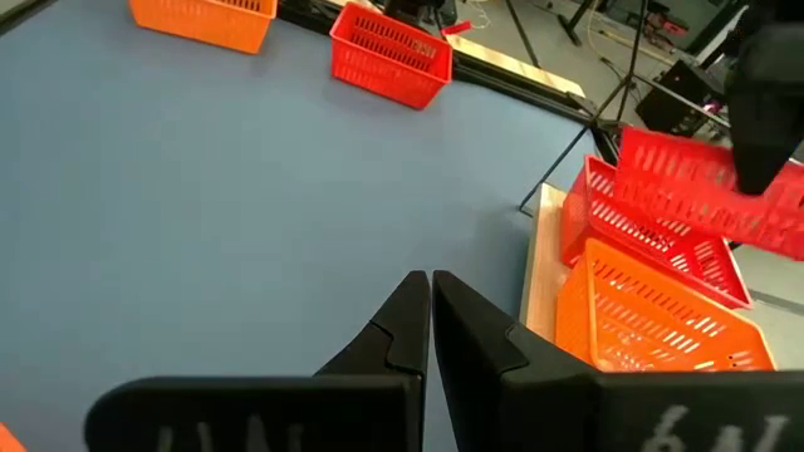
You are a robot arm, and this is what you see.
Does the orange basket seen at column 228, row 23 appear somewhere other than left of the photo's centre?

No

To move the orange basket seen at column 228, row 23 away from the middle of the image, do I slide it left or right?

Left

